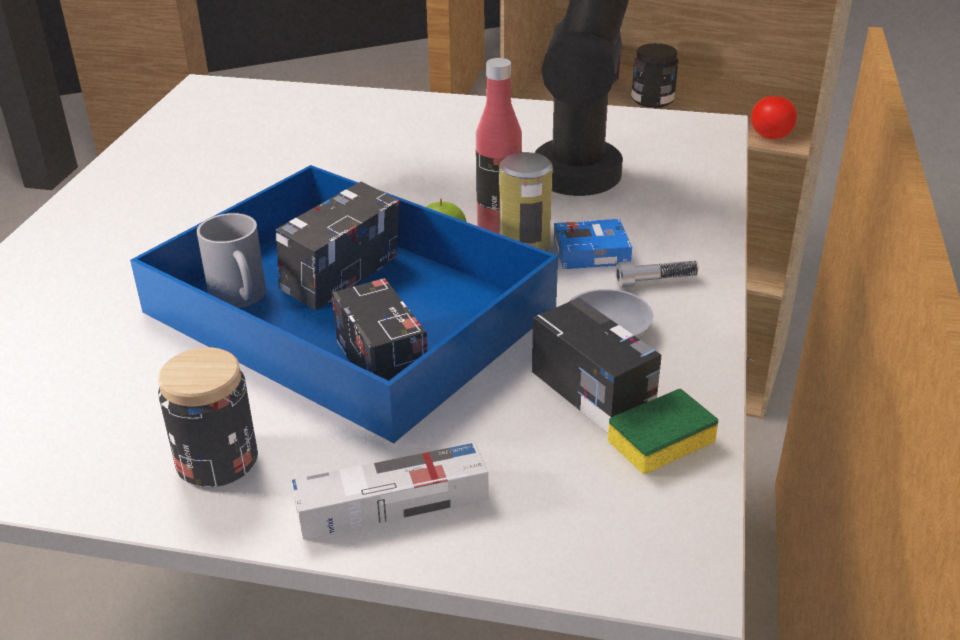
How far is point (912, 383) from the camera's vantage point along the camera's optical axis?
1.079 metres

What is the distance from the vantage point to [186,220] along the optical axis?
4.796 ft

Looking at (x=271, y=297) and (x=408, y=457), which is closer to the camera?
(x=408, y=457)

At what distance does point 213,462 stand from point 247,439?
0.039 m

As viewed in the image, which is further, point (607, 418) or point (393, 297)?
point (393, 297)

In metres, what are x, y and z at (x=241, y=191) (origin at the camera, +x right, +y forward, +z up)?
(-0.344, 1.529, 0.186)

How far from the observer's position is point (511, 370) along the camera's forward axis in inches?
46.39

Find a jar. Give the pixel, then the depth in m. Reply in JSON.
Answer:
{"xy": [207, 417], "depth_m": 0.976}

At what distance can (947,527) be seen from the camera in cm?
89.7

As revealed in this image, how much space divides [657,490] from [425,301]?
0.402 meters

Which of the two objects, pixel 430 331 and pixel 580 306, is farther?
pixel 430 331

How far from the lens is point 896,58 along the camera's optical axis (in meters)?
4.045

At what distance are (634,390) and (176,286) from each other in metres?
0.527

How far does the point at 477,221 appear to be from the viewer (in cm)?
143.1

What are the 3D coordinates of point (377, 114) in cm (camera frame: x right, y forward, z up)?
(-16.9, 174.3, 33.8)

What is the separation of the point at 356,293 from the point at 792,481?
1060mm

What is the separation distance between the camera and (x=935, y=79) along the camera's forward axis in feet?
12.712

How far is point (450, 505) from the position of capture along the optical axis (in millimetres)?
1003
